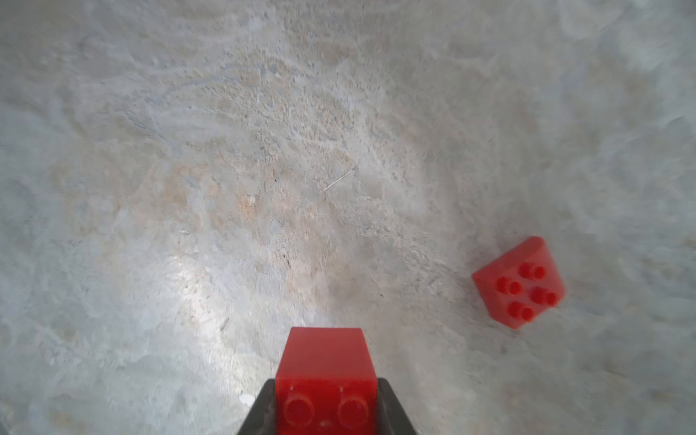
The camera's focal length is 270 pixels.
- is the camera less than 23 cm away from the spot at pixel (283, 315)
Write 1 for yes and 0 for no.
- 1
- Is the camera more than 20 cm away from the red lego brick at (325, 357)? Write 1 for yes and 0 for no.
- 0
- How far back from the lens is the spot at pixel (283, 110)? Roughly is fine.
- About 16 cm
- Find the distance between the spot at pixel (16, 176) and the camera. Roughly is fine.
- About 14 cm
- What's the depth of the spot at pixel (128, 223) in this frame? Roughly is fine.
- About 15 cm
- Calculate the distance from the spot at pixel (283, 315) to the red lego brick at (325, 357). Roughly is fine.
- About 8 cm
